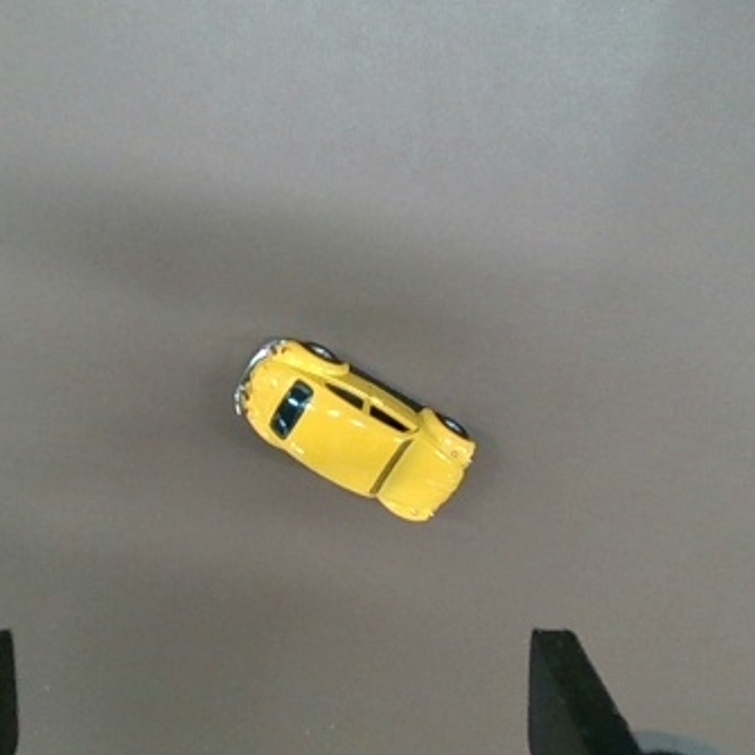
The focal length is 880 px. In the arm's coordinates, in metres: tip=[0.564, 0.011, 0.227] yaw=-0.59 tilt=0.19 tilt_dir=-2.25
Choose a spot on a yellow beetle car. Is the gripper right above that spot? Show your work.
Yellow beetle car: at (345, 422)
Spot straight below the gripper: (314, 310)
Offset right in the image ≈ 0.013 m
Offset up in the image ≈ -0.039 m
Image right, in the arm's axes = (cos(yaw), sin(yaw)) = (cos(-0.59), sin(-0.59)) = (0.831, -0.556)
Image up, in the arm's axes = (-sin(yaw), cos(yaw)) = (0.556, 0.831)
Move = offset right · image right + offset up · image up = 0.013 · (0.831, -0.556) + (-0.039) · (0.556, 0.831) = (-0.011, -0.040) m
Goal = tip + move = (0.564, 0.011) + (-0.011, -0.040) = (0.553, -0.029) m
Length of the move = √((-0.011)² + (-0.040)²) = 0.041 m
Lined up (within 0.02 m)? 0.041 ≥ 0.02, so no
